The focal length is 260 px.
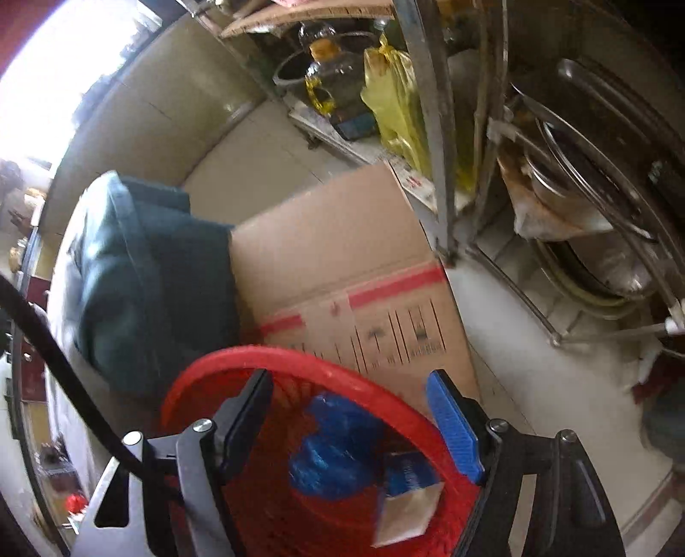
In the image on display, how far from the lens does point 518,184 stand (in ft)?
0.940

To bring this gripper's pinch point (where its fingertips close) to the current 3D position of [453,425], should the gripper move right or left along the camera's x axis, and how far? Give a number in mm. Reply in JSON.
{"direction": "right", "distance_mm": 41}

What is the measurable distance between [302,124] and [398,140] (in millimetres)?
412

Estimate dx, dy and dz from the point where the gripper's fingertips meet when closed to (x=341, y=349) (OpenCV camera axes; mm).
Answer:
(-5, 9, 118)

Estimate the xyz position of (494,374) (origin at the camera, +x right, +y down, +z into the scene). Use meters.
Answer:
(0.352, 0.172, 0.538)

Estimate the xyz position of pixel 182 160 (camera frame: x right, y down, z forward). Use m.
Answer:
(-0.860, -0.748, 1.042)

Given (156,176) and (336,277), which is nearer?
(336,277)

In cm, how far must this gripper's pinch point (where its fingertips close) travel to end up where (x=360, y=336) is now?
11.6

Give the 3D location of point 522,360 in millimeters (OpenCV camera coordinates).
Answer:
(423, 141, 520)

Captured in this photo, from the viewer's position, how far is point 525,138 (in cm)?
19.3

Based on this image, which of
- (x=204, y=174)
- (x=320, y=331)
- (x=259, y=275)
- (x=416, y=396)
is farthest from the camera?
(x=204, y=174)

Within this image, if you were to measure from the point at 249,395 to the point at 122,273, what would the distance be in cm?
15.6

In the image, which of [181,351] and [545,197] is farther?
[545,197]

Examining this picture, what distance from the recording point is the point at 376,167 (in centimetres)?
26.3

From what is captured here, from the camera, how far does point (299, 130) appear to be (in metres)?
0.915

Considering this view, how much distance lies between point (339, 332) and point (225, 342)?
11.6cm

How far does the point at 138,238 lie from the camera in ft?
0.593

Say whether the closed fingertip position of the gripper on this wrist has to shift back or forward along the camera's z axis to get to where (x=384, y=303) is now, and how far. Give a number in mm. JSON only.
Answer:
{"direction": "forward", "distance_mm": 114}

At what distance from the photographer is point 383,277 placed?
24.7 cm

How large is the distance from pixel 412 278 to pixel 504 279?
43.4 centimetres

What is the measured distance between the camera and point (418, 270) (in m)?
0.238

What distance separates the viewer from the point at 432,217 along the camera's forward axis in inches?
22.89

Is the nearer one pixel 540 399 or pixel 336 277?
pixel 336 277

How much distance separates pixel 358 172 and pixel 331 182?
3.4 centimetres

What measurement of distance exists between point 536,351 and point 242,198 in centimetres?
110.8

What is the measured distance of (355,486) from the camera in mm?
172

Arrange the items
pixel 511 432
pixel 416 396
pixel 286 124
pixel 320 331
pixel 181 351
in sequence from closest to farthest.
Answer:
pixel 511 432
pixel 181 351
pixel 416 396
pixel 320 331
pixel 286 124
